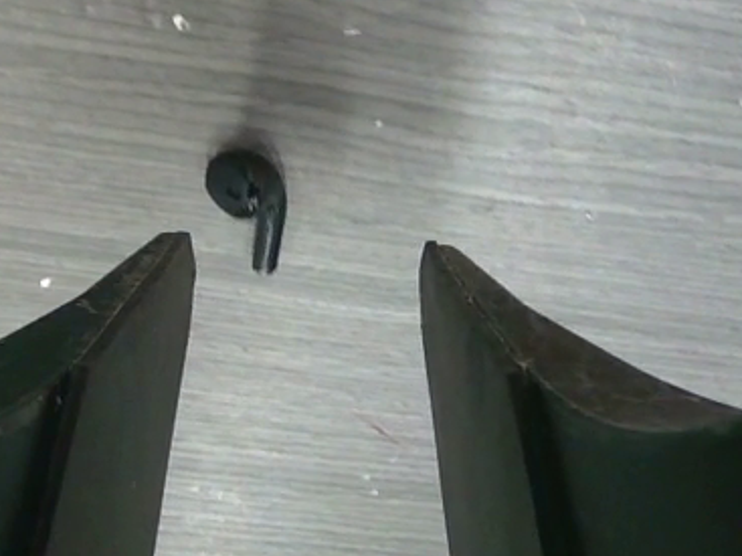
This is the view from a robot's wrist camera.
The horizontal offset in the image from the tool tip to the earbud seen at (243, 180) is 0.5 inches left.
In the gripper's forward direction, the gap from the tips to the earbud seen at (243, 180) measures 1.0 inches.
